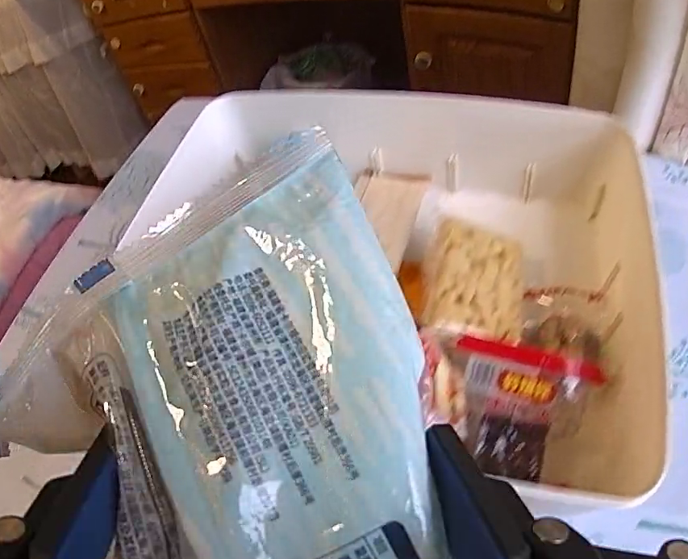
Operator: Pick the nearer of the spot at pixel (660, 59) and the spot at pixel (418, 464).
Robot: The spot at pixel (418, 464) is in front.
Operator: The spot at pixel (452, 537) is it farther from camera than the spot at pixel (310, 114)? True or false?
Robot: false
Operator: Report the depth difference of the spot at pixel (427, 168) with respect to the spot at pixel (562, 342).
Robot: 4.2 in.
Operator: distance from camera to the spot at pixel (339, 23)?
Robot: Depth: 51.2 in.
Operator: How far apart, point to point, are the spot at pixel (310, 114) and the spot at pixel (562, 342)?
Robot: approx 9.4 in
